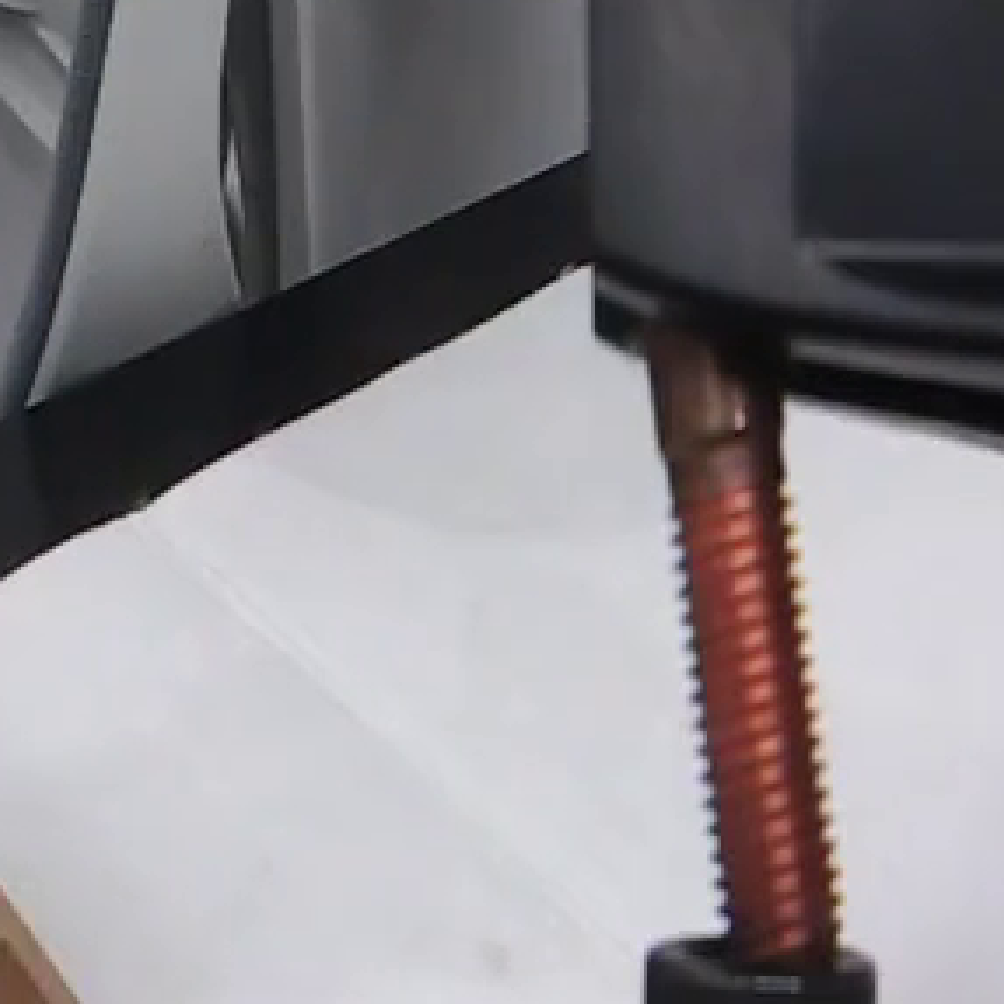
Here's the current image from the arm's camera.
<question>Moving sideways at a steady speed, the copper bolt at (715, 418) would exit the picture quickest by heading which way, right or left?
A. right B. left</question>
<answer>A</answer>
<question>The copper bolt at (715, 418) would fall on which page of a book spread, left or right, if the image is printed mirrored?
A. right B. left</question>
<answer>B</answer>
